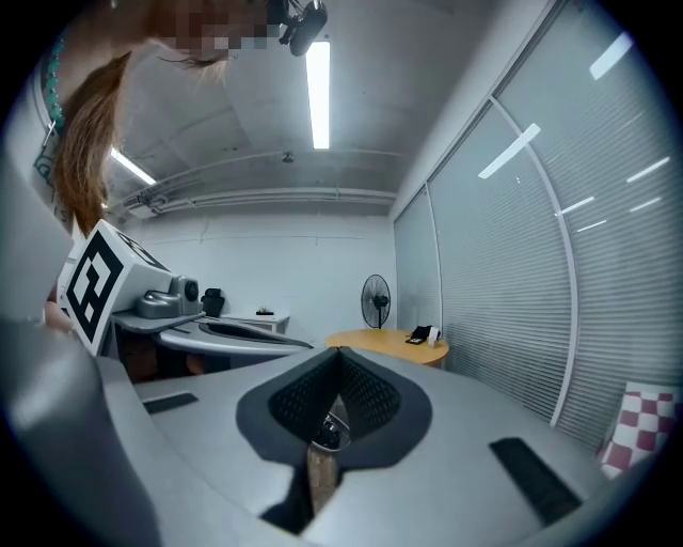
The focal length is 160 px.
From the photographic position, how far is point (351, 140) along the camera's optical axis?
2256mm

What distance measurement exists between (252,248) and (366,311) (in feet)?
7.357

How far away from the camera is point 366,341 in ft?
4.117

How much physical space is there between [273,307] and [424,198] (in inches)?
105.39

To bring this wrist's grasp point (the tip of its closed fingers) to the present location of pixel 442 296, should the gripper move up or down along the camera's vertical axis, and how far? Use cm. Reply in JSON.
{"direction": "down", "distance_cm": 19.0}

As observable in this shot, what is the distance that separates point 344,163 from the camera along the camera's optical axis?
8.138ft

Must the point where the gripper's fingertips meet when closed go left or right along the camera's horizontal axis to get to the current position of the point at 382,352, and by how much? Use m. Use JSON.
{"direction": "right", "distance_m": 0.278}

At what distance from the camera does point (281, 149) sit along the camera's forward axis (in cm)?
233.7

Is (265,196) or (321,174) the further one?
(321,174)

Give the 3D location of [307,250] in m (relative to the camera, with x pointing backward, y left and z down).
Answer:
(-2.711, 0.583, -0.333)

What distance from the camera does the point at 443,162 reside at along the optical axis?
1.211m

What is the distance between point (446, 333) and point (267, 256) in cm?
276.4

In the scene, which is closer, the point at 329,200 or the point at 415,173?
the point at 415,173

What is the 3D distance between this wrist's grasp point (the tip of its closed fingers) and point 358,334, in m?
1.496

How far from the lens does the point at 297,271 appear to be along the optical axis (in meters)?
2.645

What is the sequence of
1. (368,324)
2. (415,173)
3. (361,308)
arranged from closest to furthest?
(415,173)
(368,324)
(361,308)

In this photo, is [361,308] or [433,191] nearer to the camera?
[433,191]

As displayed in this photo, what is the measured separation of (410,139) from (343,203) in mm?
1572

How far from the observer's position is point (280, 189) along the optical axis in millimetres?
2343

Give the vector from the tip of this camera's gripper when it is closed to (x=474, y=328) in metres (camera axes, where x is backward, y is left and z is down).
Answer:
(-0.806, -0.943, 0.361)

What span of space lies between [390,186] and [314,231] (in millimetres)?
1562

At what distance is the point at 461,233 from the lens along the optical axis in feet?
3.559

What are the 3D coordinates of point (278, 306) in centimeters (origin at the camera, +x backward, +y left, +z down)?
(-253.6, 106.0, 59.9)

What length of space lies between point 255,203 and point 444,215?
3.135 m

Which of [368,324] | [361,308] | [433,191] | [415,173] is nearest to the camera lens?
[433,191]

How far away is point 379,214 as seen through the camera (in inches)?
113.69

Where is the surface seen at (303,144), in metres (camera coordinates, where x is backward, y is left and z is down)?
(-2.294, 0.650, -2.125)
